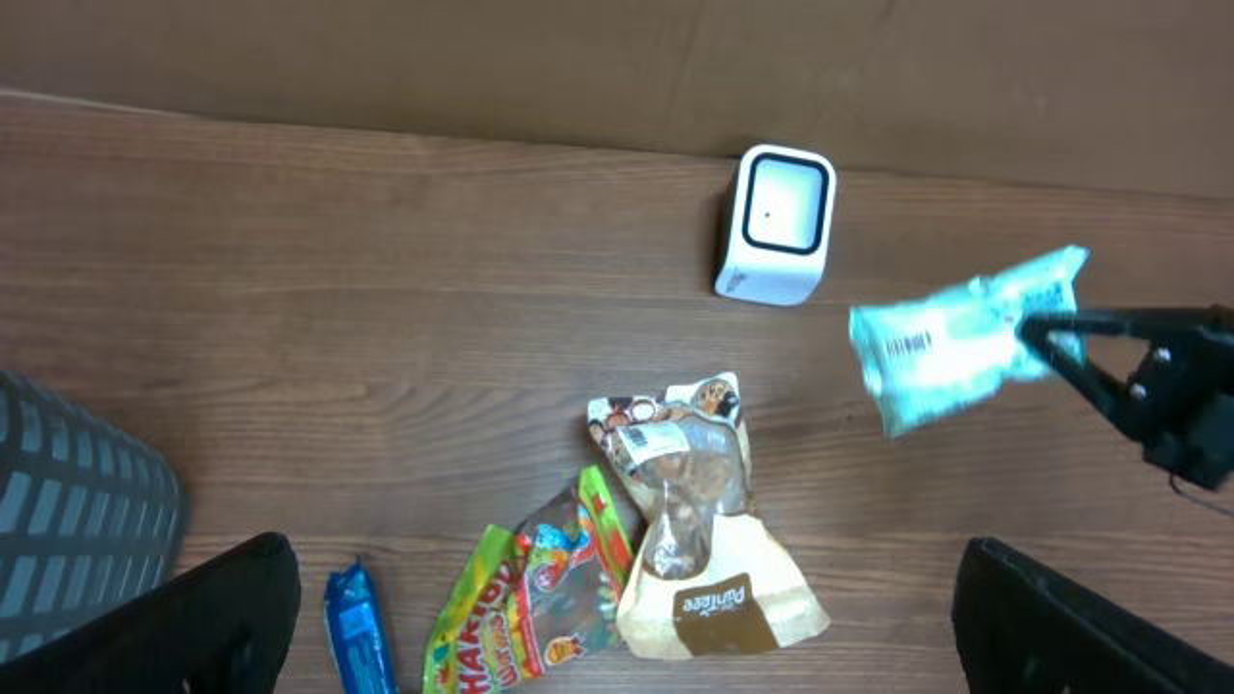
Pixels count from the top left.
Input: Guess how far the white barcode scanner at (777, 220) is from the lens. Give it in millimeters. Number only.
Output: 551
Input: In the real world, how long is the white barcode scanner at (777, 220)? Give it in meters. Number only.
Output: 0.139
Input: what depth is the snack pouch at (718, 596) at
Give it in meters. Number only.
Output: 0.475
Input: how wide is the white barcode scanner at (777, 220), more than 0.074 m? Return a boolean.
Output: True
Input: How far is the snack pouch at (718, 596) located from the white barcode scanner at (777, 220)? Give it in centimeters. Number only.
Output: 31.7
